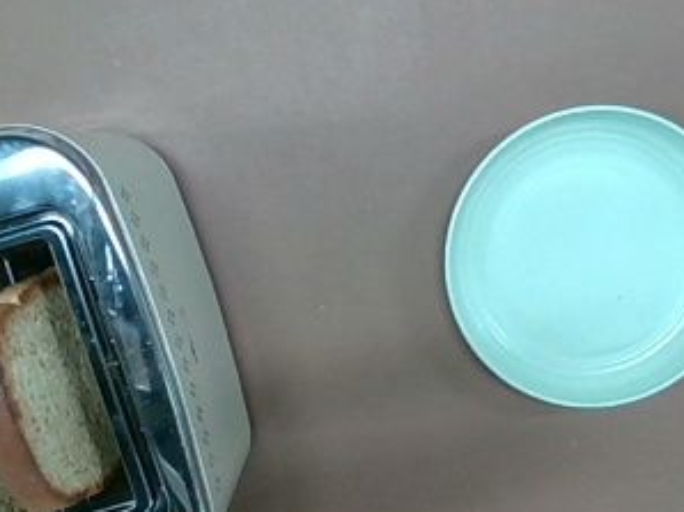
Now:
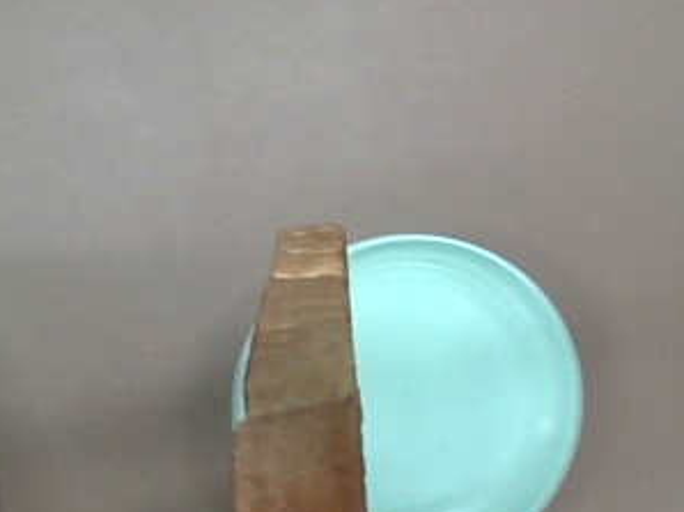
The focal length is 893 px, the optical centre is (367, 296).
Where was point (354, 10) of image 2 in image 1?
out of view
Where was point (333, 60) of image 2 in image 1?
out of view
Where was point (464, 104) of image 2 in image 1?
out of view
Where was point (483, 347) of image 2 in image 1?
[659, 210]
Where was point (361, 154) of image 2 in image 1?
[555, 36]
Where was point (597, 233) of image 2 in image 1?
out of view
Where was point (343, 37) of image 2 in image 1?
out of view
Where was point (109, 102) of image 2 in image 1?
out of view
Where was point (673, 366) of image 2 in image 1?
out of view
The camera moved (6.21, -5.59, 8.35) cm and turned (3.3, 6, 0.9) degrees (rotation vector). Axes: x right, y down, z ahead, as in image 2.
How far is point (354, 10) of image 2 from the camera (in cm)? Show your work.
Same point in image 1: out of view, so can't triangulate
Depth by eye ≈ 50.5 cm
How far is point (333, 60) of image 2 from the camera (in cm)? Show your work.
Same point in image 1: out of view, so can't triangulate
Depth by eye ≈ 50.7 cm
